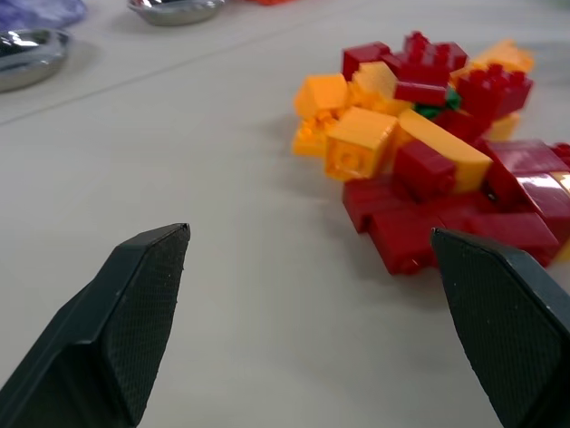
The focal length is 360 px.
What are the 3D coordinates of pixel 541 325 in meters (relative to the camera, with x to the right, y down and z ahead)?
(0.044, 0.019, 0.061)

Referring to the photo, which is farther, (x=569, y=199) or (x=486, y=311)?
(x=569, y=199)

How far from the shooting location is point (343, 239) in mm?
178

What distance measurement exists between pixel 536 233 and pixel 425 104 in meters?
0.11

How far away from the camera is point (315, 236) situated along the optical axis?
18.0cm

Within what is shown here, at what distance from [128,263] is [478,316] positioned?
7.5 cm

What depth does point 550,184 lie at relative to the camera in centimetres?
15.5

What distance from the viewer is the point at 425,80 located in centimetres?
21.5

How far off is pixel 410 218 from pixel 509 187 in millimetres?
46

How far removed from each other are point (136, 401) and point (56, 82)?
0.39 metres

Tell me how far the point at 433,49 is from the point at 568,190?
0.14 meters

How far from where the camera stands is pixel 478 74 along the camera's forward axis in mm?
213

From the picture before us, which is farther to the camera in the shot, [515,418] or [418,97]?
[418,97]

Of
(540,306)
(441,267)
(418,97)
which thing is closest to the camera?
(540,306)

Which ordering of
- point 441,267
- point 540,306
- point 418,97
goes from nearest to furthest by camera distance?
1. point 540,306
2. point 441,267
3. point 418,97

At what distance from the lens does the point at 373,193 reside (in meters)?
0.18

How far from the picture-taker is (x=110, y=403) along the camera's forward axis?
2.46 inches

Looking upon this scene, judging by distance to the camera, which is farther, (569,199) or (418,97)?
(418,97)

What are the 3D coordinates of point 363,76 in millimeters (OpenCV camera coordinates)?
(53, -92, 238)

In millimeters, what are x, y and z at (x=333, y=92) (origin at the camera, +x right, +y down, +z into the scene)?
(32, -81, 240)

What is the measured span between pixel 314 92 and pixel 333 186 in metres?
0.07

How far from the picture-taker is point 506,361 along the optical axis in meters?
0.07

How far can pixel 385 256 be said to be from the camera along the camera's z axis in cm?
16.4
